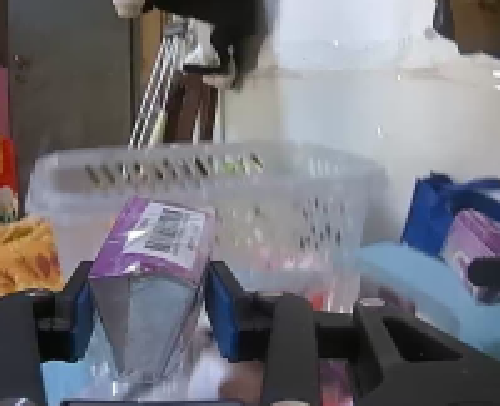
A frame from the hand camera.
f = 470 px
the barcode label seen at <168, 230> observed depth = 0.15 m.
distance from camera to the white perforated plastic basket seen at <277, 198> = 0.32 m.
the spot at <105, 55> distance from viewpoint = 2.58 m.
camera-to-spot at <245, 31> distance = 1.42 m.
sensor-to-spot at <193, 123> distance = 1.79 m.
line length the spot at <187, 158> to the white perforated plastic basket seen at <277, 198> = 0.18 m.
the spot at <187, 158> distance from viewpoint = 0.47 m.
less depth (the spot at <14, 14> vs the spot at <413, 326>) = The spot at <413, 326>.
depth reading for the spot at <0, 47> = 2.27 m.
